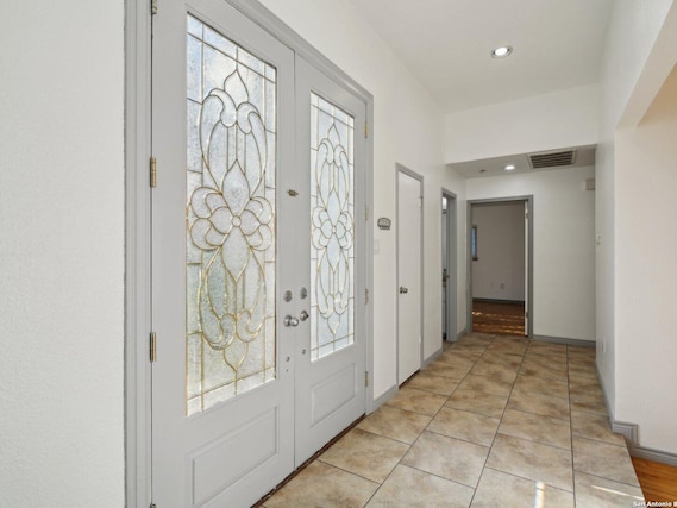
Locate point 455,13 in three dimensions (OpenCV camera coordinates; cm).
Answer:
(91, -187, 269)

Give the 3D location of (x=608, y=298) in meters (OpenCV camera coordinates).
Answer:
(2.27, 0.37, 2.85)

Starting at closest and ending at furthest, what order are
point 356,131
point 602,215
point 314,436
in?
point 314,436
point 356,131
point 602,215

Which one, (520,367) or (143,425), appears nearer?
(143,425)

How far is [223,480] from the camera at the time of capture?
5.50 ft

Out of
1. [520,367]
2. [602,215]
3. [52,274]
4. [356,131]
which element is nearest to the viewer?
[52,274]

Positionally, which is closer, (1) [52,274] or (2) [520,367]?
(1) [52,274]

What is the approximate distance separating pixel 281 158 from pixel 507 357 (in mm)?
3840

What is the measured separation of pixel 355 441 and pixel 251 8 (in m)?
2.68

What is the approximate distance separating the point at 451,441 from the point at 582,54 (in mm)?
3599

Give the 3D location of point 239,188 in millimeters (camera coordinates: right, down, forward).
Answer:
(-485, -325, 1768)

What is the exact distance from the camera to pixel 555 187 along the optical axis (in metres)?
4.95

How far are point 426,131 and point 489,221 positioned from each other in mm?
5419

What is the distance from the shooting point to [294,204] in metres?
2.11

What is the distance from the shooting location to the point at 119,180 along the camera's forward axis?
129cm

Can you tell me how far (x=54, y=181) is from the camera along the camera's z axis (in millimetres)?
1140

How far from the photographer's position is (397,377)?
3344mm

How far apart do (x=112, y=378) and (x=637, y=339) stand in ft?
10.4

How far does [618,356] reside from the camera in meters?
2.51

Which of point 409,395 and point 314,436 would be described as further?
point 409,395

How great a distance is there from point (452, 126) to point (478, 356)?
3.02 meters

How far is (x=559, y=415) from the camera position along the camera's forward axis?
109 inches

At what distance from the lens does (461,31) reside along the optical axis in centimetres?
291
